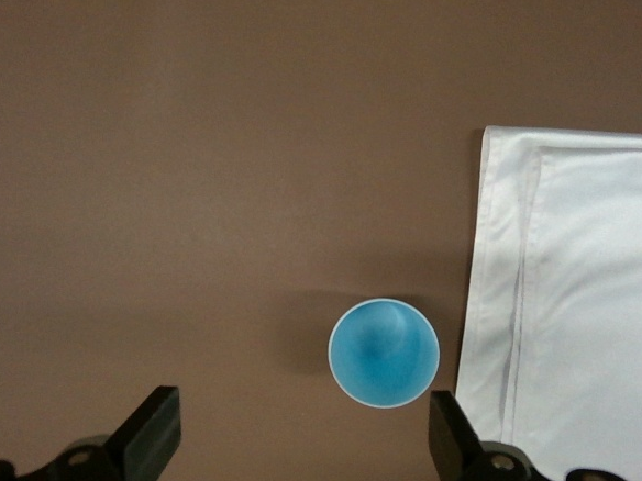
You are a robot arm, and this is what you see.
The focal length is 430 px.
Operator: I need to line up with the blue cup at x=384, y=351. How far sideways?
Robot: Right by 5.6 cm
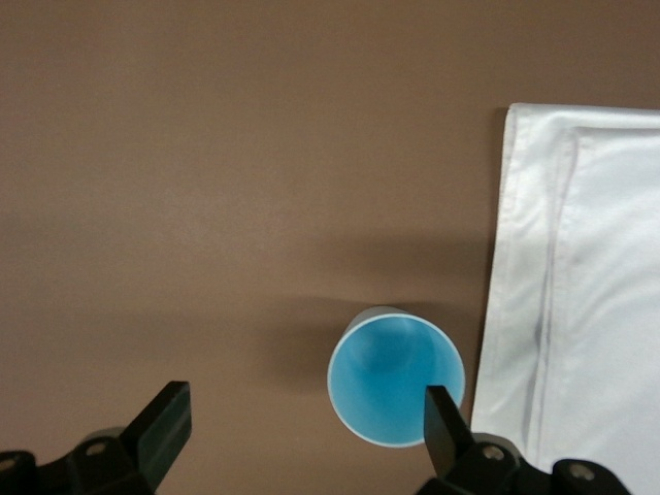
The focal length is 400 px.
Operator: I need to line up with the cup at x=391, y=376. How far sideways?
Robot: Right by 5.4 cm
